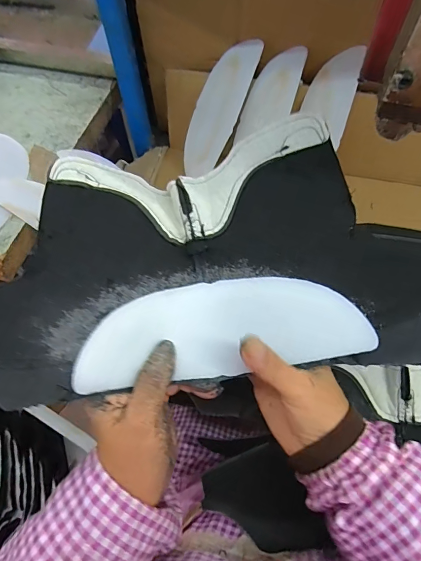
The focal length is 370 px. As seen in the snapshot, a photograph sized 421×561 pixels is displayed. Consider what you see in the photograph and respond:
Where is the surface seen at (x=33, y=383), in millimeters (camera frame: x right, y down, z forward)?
(-114, 66, 238)

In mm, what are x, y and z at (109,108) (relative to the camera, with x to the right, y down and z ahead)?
(-180, -306, 657)

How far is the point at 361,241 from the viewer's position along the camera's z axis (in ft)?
0.913

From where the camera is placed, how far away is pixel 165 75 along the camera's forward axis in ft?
1.818

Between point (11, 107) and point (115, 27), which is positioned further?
point (11, 107)

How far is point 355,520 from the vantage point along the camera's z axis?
0.806 feet

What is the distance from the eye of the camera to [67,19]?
75.1cm

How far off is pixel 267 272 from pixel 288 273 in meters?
0.016

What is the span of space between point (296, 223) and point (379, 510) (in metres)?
0.208

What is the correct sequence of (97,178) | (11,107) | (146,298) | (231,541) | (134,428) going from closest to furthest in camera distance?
(134,428) → (146,298) → (97,178) → (231,541) → (11,107)

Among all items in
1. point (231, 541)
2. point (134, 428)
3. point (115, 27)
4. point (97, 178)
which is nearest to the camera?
point (134, 428)

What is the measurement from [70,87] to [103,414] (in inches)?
24.62

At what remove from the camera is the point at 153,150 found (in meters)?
0.631

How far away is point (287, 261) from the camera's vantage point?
0.290 metres

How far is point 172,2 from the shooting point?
1.561ft

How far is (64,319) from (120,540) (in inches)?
5.89

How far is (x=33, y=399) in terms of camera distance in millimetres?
236

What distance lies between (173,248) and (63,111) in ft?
1.533

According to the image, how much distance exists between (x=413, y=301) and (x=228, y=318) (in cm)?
13.1

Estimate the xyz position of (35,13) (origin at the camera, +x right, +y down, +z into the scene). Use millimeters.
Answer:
(-369, -561, 779)

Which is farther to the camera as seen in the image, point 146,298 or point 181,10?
point 181,10

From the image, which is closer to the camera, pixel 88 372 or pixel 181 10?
pixel 88 372

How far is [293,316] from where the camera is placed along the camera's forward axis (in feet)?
0.917
